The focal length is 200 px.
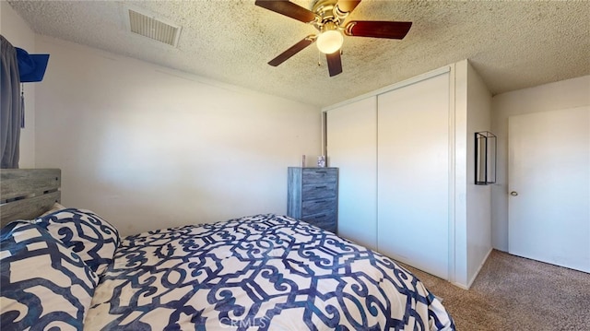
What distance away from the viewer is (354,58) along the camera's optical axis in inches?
78.6

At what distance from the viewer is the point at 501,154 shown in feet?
9.48

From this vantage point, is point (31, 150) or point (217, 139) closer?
point (31, 150)

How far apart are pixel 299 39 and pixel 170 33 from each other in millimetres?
1081

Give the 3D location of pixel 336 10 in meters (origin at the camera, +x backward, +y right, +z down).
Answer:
(-1.21, 0.25, -0.94)

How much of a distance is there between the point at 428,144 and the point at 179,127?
2.82 m

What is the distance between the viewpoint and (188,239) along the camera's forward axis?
1625 millimetres

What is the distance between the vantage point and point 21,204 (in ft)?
3.55

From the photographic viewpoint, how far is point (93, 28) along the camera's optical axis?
1611 mm

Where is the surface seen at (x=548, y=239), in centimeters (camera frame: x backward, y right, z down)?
(-249, 316, 92)

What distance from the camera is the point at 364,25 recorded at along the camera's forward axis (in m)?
1.24

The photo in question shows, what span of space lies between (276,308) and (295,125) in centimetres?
272

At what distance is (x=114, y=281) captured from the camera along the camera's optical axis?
101 cm

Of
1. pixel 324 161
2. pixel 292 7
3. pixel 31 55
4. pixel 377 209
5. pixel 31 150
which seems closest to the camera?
pixel 292 7

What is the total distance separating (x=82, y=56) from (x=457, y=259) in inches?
161

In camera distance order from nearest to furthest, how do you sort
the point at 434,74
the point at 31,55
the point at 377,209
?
the point at 31,55 → the point at 434,74 → the point at 377,209

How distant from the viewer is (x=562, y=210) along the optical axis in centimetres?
243

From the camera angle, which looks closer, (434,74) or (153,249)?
(153,249)

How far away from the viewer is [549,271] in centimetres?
228

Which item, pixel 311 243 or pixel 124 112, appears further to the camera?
pixel 124 112

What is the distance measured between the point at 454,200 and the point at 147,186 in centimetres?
318

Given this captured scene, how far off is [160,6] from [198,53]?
0.56 metres

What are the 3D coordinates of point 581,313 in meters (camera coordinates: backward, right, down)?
(-1.60, 2.29, 1.19)
